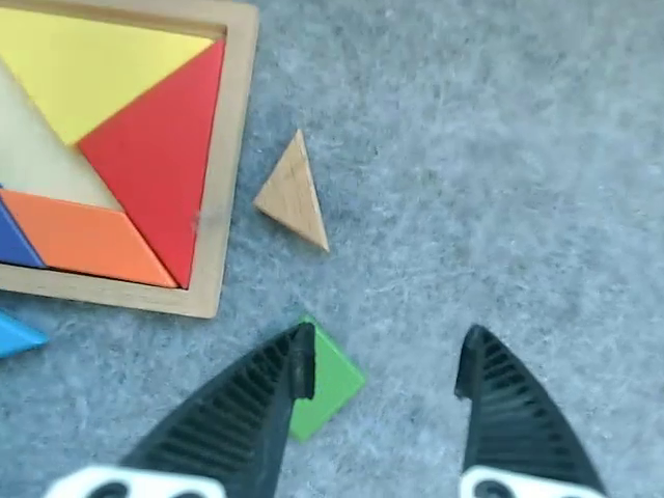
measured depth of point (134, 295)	17.7 centimeters.
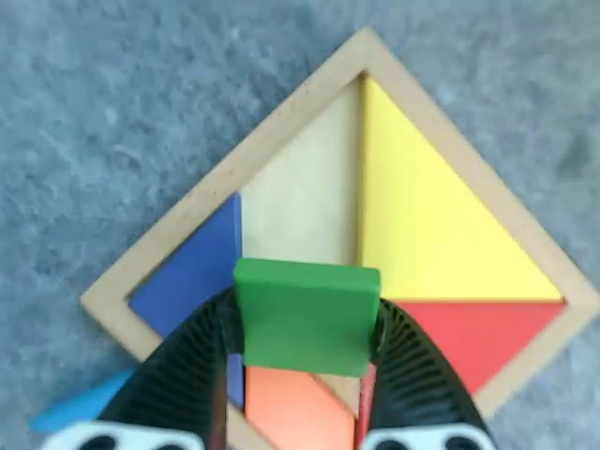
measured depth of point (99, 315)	12.7 centimeters.
